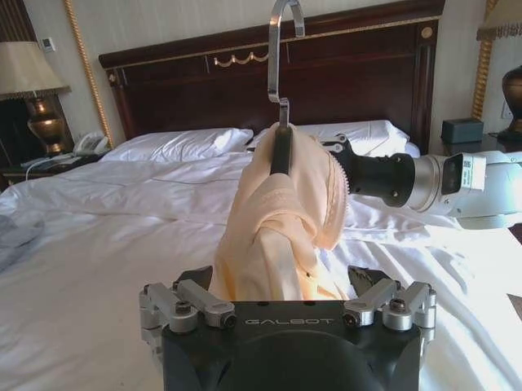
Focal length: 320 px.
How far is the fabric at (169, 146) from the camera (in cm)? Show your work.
Actual size ~ 79.3 cm
Endpoints: (110, 151), (247, 141)
Apparent size = sqrt((247 - 110)**2 + (151 - 141)**2) = 137 px
Depth = focal length * actual size / apparent size = 320 * 79.3 / 137 = 185.2 cm
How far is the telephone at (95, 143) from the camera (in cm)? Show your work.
Actual size ~ 19.1 cm
Endpoints: (77, 143), (107, 143)
Apparent size = 107 - 77 = 30 px
Depth = focal length * actual size / apparent size = 320 * 19.1 / 30 = 203.7 cm
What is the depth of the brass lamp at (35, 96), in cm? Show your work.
Actual size ~ 58.0 cm
Endpoints: (35, 42), (35, 133)
Apparent size = 133 - 42 = 91 px
Depth = focal length * actual size / apparent size = 320 * 58.0 / 91 = 204.0 cm
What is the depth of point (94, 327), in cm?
59.6
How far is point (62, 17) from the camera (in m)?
2.089
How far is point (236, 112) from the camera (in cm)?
191.3
